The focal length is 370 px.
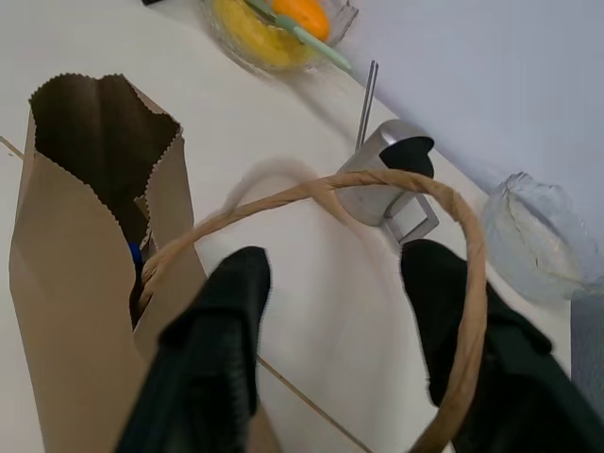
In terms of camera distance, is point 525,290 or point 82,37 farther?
point 525,290

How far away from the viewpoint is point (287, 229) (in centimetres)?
34.8

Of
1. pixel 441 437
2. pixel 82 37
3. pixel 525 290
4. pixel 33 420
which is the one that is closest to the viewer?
pixel 441 437

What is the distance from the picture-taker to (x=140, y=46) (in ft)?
1.239

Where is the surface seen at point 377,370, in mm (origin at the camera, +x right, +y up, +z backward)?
(66, -121, -312)

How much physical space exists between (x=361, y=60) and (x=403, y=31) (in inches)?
2.81

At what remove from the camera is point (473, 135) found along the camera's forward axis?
1.873 feet

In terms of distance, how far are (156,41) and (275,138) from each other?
0.532ft

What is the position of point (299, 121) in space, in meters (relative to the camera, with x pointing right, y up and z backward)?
(0.002, 0.125, -0.444)

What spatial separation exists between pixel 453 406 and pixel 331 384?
240 mm

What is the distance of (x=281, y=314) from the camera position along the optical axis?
296mm

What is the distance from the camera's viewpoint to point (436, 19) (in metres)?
0.493

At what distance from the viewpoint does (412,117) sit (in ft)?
1.947

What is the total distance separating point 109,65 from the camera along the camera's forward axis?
13.55 inches

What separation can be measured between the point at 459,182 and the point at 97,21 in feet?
1.693

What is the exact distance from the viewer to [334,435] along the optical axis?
0.870ft

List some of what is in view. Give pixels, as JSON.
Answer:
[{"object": "crumpled brown kraft paper bag", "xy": [71, 282]}]

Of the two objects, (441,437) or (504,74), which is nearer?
(441,437)
